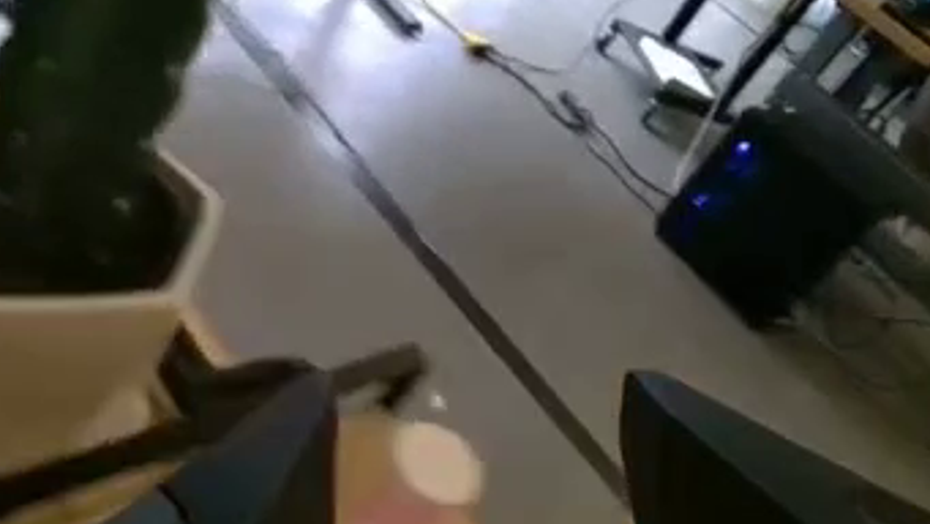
For the white pot at pixel 25,309 to line up with the gripper, a person would need to move it in this view to the right.
Taking the white pot at pixel 25,309 as reference, the pink bottle at pixel 415,506 appears on the right side in the photo.
In this shot, the vertical image direction of the white pot at pixel 25,309 with respect to the pink bottle at pixel 415,506 is up.
